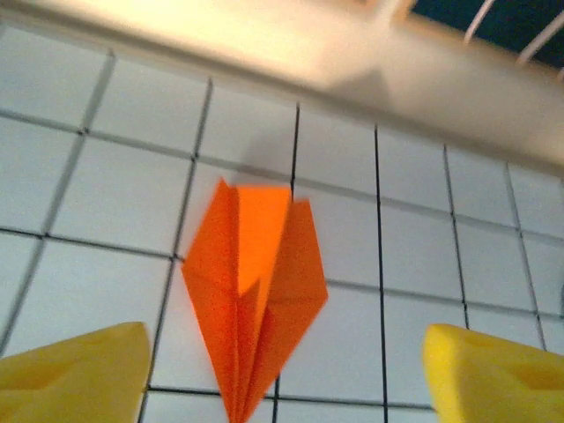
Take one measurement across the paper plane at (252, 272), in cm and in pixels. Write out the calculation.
Actual span ≈ 16.6 cm
Opposite edges: (234, 186), (275, 377)
Span in pixels = sqrt((275 - 234)^2 + (377 - 186)^2) = 195 px
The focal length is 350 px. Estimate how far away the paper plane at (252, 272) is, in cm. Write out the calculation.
Distance from the camera = focal length * actual span / span in pixels = 350 * 16.6 / 195 = 29.8 cm
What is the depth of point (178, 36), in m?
0.364
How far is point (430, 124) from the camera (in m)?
0.452
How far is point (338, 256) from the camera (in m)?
0.343
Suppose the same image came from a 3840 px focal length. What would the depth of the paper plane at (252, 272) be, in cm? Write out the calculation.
Distance from the camera = focal length * actual span / span in pixels = 3840 * 16.6 / 195 = 326.9 cm
